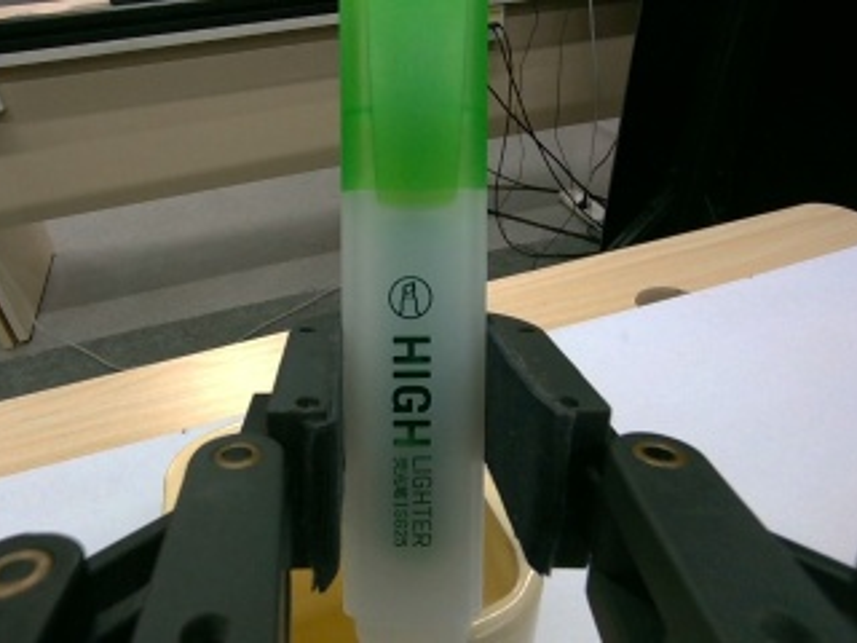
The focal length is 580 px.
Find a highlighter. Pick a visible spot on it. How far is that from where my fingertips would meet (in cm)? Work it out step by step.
Where the fingertips would meet: at (414, 360), depth ≈ 11.4 cm
Highlighter: at (413, 41), depth ≈ 8.3 cm
Ahead = object depth - fingertip depth = 8.3 - 11.4 = -3.1 cm
Right of the fingertips ≈ -0.3 cm
Down from the fingertips ≈ -4.8 cm
Straight-line distance = sqrt(ahead^2 + right^2 + down^2) = sqrt((-3.1)^2 + (-0.3)^2 + (-4.8)^2) = 5.7 cm
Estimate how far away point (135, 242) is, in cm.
202.2
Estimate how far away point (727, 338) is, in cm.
38.3
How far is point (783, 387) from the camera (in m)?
0.343
